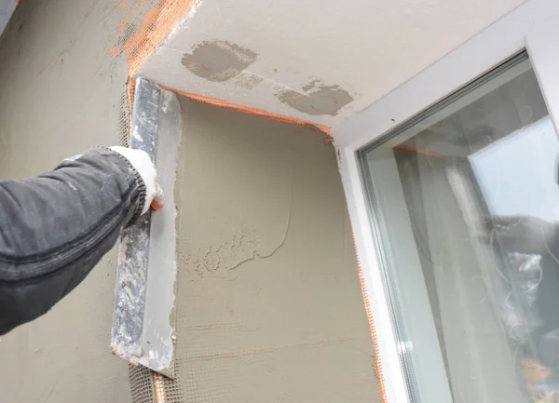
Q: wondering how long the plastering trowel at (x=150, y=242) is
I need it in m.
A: 0.427 m
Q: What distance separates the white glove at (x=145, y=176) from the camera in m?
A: 1.014 m
